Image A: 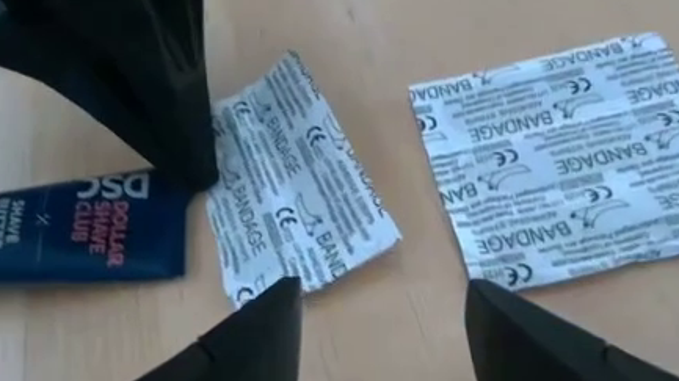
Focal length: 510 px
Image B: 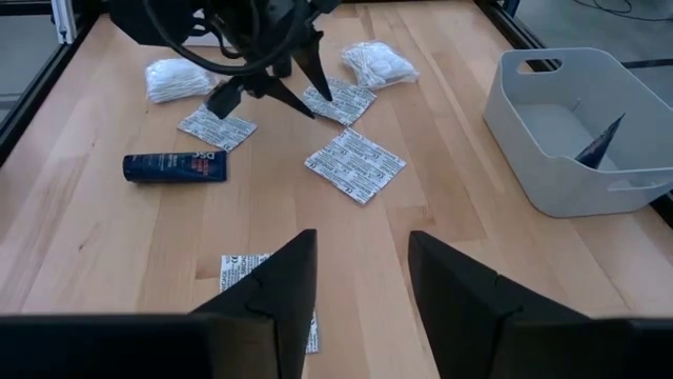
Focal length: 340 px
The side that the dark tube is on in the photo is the left.
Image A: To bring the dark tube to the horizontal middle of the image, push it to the right.
